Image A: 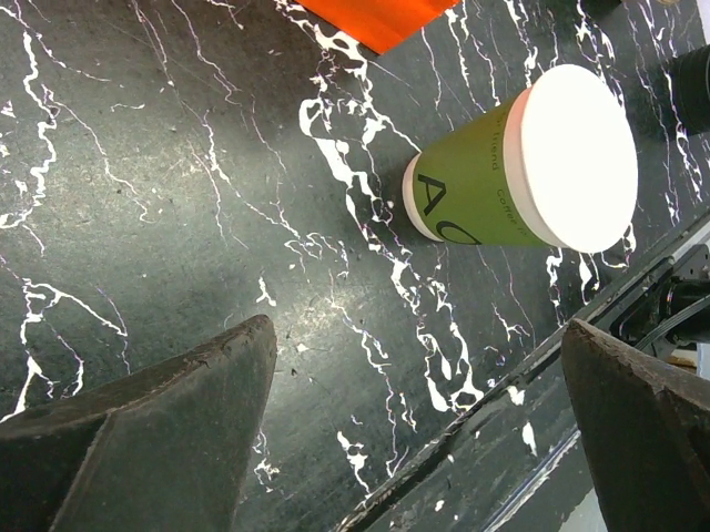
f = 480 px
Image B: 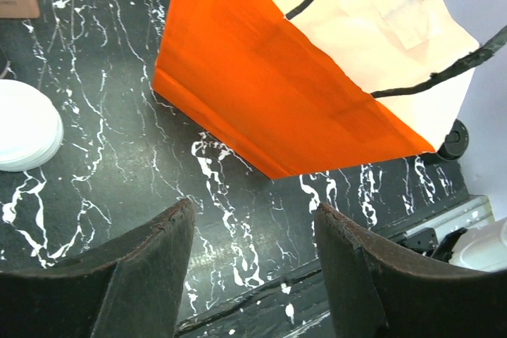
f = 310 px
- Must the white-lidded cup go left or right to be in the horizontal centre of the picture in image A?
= left
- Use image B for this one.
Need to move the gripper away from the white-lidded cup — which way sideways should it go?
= right
